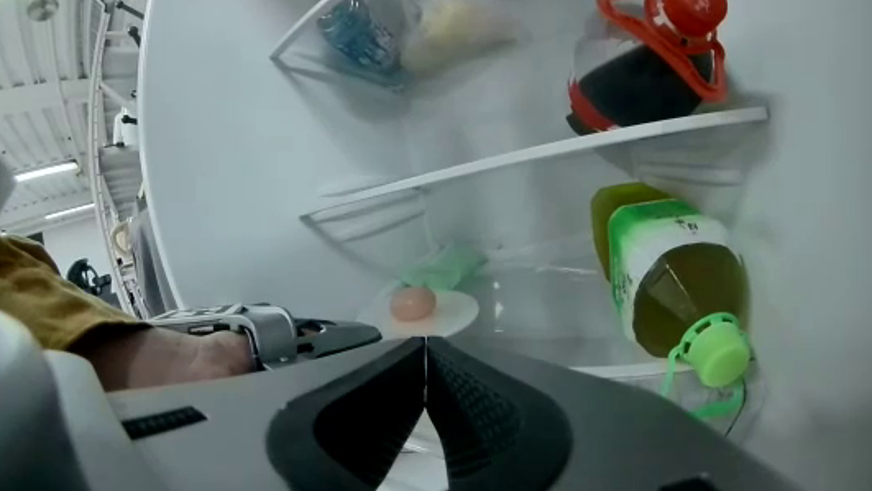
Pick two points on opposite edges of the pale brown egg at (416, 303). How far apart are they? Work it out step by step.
Real size ≈ 5.7 cm
Edge pixels: (390, 303), (436, 303)
Size in the image = 436 - 390 = 46 px
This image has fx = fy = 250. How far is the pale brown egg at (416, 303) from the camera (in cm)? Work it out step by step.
Depth = focal length * real size / size in the image = 250 * 5.7 / 46 = 31.0 cm
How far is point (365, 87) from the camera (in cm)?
39.2
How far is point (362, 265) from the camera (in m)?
0.35
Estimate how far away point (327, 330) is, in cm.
18.4
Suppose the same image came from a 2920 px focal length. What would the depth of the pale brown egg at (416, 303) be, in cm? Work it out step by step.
Depth = focal length * real size / size in the image = 2920 * 5.7 / 46 = 361.8 cm
